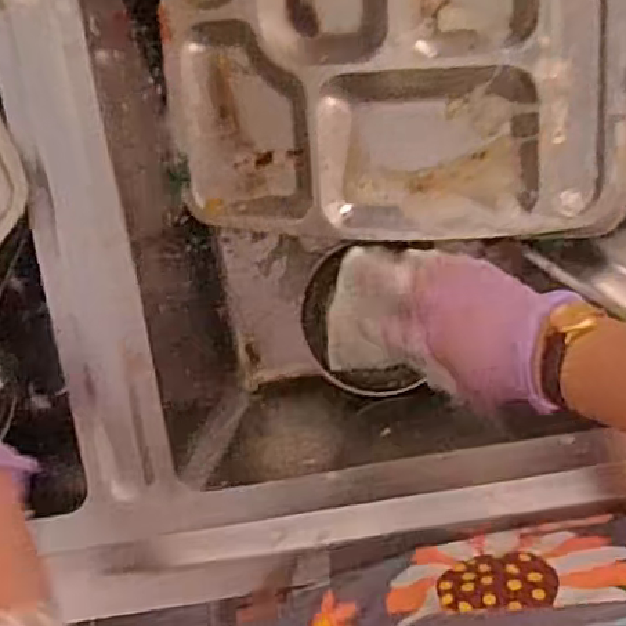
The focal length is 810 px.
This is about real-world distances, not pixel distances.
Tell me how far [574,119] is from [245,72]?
25.3 centimetres

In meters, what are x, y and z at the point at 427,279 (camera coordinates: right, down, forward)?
(0.076, -0.022, 0.532)

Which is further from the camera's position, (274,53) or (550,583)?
(274,53)

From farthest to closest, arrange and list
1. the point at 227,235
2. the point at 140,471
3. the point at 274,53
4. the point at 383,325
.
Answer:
the point at 227,235
the point at 274,53
the point at 383,325
the point at 140,471

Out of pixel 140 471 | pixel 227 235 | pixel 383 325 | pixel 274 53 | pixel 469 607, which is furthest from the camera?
pixel 227 235

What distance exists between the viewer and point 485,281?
20.37 inches

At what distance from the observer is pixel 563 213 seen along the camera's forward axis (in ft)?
1.788

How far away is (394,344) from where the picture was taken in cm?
53.9

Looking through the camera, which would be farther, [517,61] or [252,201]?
[252,201]

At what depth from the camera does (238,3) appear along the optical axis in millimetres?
595

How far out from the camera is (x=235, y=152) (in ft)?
2.113

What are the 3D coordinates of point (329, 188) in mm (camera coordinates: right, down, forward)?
(13, -95, 612)

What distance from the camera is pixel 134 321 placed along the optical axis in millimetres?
476

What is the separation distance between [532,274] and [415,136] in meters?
0.158

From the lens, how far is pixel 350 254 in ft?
1.986

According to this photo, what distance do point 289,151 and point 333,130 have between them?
0.049 m

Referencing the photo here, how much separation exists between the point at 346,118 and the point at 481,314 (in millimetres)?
192

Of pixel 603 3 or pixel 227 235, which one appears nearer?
pixel 603 3

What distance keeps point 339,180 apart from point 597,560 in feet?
1.107

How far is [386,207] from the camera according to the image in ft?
1.963

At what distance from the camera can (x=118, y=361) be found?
1.566 feet

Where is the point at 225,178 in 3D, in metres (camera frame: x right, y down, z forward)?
(-0.069, -0.108, 0.648)

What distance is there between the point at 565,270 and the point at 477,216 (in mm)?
95
